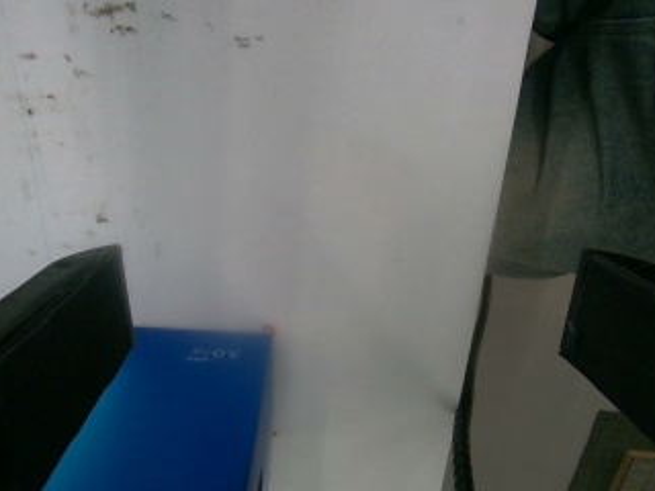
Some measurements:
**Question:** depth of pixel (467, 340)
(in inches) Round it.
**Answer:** 13 in

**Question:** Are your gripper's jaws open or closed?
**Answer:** They are open.

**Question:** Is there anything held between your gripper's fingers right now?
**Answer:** No, nothing is held between my fingers.

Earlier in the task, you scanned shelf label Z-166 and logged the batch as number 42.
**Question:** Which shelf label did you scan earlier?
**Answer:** The shelf label I scanned earlier was Z-166.

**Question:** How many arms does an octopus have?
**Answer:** An octopus has eight arms.

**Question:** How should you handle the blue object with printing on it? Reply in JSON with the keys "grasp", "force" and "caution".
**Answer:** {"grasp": "across two opposite sides", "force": "gentle", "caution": "avoid crushing or denting it"}

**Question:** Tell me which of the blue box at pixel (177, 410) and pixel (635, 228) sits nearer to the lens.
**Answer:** the blue box at pixel (177, 410)

